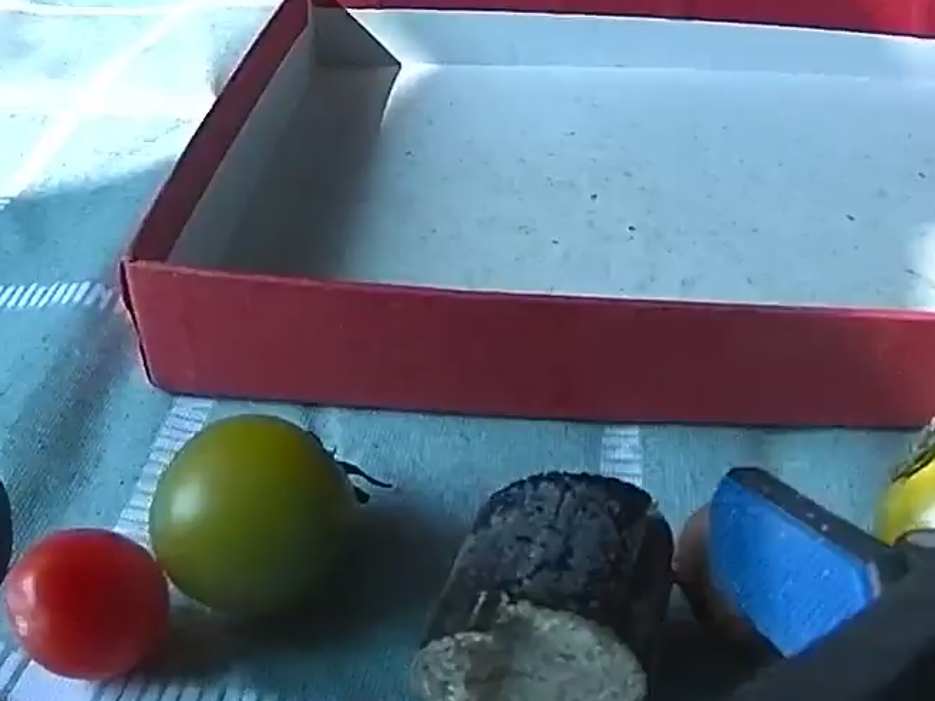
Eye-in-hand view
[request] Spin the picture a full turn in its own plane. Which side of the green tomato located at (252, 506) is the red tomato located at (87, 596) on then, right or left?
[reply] Left.
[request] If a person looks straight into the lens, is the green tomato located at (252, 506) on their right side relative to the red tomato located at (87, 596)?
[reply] No.
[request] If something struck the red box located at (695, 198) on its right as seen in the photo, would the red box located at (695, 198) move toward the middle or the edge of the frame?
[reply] The middle.
